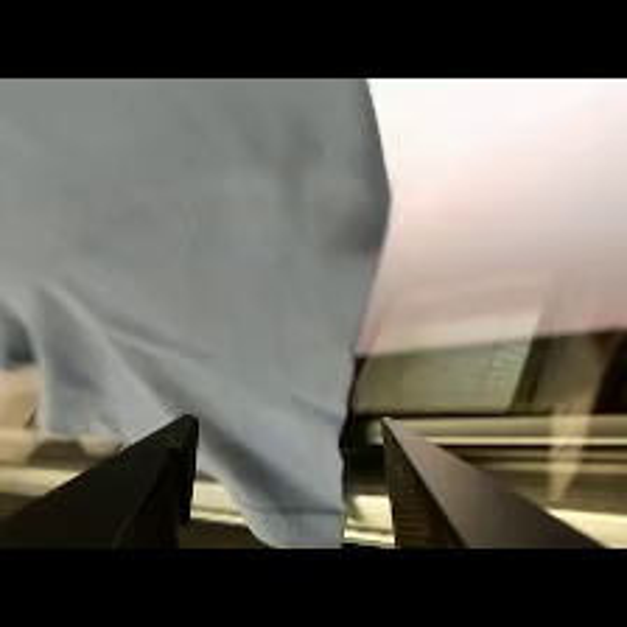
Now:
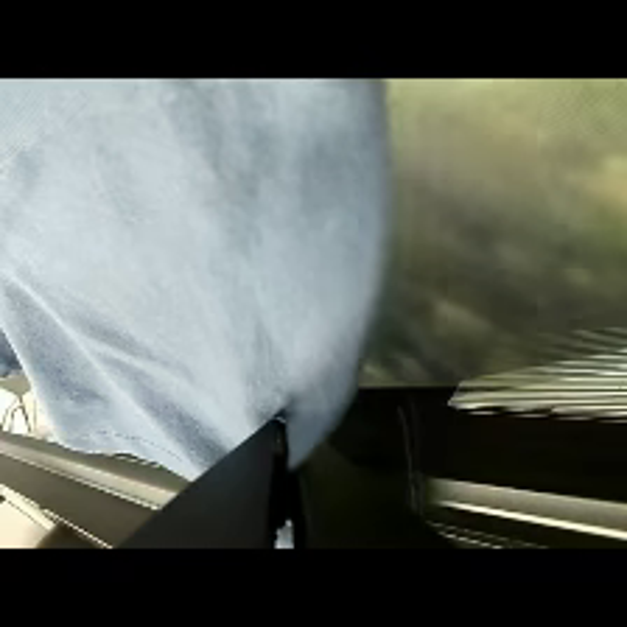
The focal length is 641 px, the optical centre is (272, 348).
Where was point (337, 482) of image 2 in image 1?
on the gripper
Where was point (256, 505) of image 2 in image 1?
on the gripper
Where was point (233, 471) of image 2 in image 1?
on the gripper
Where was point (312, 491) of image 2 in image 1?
on the gripper
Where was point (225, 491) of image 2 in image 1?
on the gripper
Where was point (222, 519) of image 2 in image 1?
on the gripper
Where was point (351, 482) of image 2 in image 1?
on the gripper
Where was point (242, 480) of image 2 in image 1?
on the gripper
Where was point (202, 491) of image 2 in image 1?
on the gripper
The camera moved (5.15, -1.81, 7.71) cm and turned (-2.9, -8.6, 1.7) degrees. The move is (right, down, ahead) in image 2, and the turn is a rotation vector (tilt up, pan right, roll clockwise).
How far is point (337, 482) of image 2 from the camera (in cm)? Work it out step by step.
Match in image 1: it moves with the camera, so can't triangulate
Depth by eye ≈ 12.3 cm
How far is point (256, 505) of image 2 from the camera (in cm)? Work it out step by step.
Match in image 1: it moves with the camera, so can't triangulate
Depth by eye ≈ 11.5 cm
